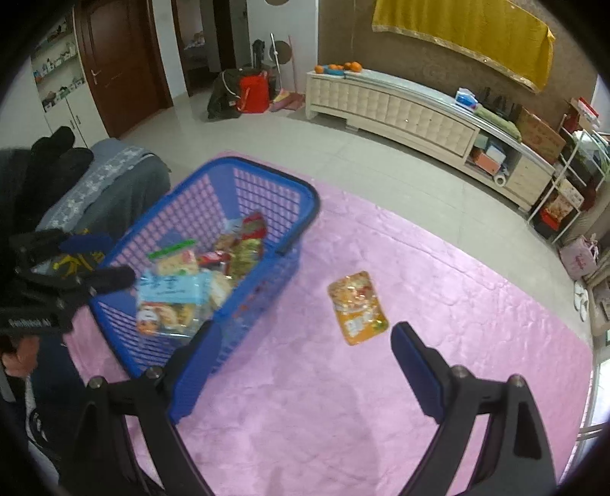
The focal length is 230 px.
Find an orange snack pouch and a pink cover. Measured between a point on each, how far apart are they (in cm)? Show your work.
Orange snack pouch: at (357, 307), depth ≈ 28.7 cm
Pink cover: at (381, 420), depth ≈ 21.6 cm
Difference in the image plane ≈ 13.0 cm
Depth difference = 28.7 - 21.6 = 7.1 cm
Straight-line distance = √(difference in the image plane² + depth difference²) = √(13.0² + 7.1²) = 14.8 cm
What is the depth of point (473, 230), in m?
0.920
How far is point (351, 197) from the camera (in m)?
0.404
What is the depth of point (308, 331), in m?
0.278
